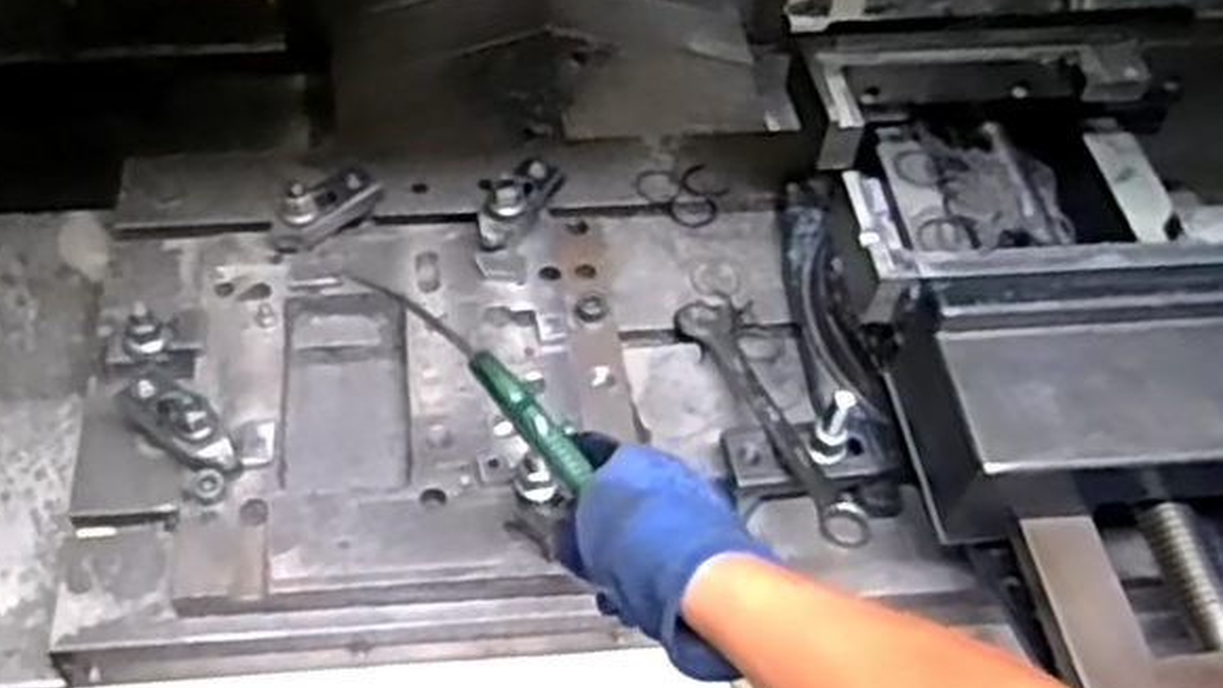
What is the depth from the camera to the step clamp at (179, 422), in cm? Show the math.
Opposite edges: (125, 385), (240, 468)
True size parallel to the image plane ~ 10.4 cm
Apparent size = sqrt((240 - 125)**2 + (468 - 385)**2) = 142 px
Focal length ~ 1240 px
Depth = focal length * true size / apparent size = 1240 * 10.4 / 142 = 90.8 cm
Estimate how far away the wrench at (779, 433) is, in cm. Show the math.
Opposite edges: (693, 301), (867, 544)
True size parallel to the image plane ~ 22.8 cm
Apparent size = sqrt((867 - 693)**2 + (544 - 301)**2) = 299 px
Depth = focal length * true size / apparent size = 1240 * 22.8 / 299 = 94.6 cm
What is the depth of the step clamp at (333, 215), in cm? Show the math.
Opposite edges: (269, 243), (379, 182)
True size parallel to the image plane ~ 10.6 cm
Apparent size = sqrt((379 - 269)**2 + (243 - 182)**2) = 126 px
Depth = focal length * true size / apparent size = 1240 * 10.6 / 126 = 104.3 cm
